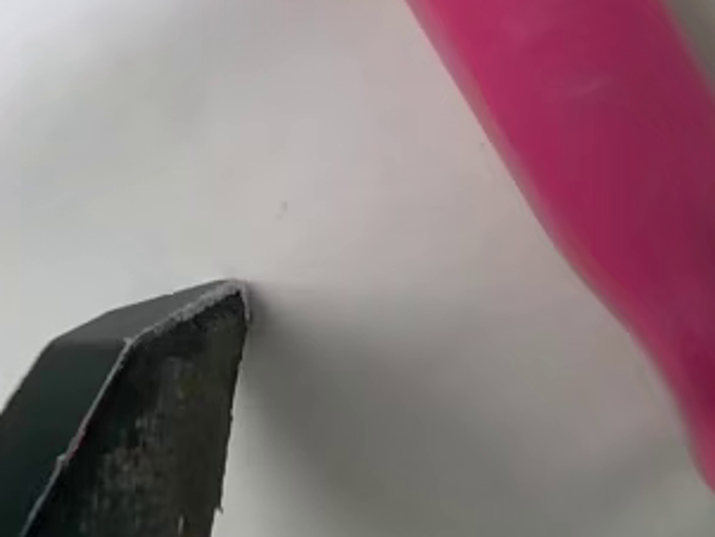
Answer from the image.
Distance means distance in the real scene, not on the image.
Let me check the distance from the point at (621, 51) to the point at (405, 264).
3.3 cm.
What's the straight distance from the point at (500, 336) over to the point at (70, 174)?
5.0 cm.
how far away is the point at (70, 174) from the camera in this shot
10.4 cm.
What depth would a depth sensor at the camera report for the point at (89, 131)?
10.4 cm.
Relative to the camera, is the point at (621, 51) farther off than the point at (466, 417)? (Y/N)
N.
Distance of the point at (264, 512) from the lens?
10.8 cm.
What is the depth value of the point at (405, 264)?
10.0 cm.
